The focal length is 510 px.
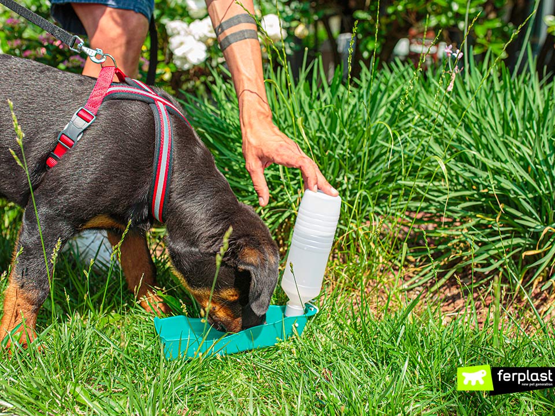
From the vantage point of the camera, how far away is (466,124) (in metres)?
3.30

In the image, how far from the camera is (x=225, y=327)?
7.44ft

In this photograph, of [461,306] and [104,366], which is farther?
[461,306]

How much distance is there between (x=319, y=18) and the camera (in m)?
5.64

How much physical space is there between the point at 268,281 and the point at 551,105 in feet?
7.80

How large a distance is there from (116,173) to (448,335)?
5.14 ft

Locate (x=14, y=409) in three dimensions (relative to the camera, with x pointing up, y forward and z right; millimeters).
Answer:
(-704, 1785, -919)

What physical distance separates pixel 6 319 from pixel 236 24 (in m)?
1.72

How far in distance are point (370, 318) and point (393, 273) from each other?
663 mm

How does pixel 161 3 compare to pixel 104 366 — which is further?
pixel 161 3

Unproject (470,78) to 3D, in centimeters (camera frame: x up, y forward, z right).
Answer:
(97, 381, 144)

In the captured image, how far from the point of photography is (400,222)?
2.75 meters

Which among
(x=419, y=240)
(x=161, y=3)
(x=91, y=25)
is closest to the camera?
(x=91, y=25)

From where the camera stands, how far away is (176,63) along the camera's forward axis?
4.20m

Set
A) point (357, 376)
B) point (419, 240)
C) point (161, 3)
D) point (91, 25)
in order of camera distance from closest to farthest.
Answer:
point (357, 376)
point (91, 25)
point (419, 240)
point (161, 3)

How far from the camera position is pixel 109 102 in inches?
87.8

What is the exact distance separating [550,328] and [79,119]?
236cm

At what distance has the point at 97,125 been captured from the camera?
2163 millimetres

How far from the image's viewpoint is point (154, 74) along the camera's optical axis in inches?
118

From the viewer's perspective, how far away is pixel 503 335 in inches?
86.6

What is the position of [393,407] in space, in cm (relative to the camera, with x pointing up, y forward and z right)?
(-69, 178, 40)

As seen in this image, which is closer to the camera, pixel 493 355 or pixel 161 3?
pixel 493 355

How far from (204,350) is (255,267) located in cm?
45
